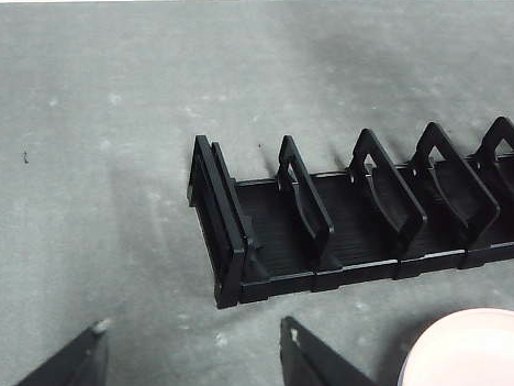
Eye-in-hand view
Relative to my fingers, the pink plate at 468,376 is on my right.
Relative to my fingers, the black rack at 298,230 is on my right.
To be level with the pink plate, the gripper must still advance 21 centimeters.
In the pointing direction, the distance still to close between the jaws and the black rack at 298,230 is 31 centimeters.
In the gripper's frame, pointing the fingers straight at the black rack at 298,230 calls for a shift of 9 centimeters right and 10 centimeters down.
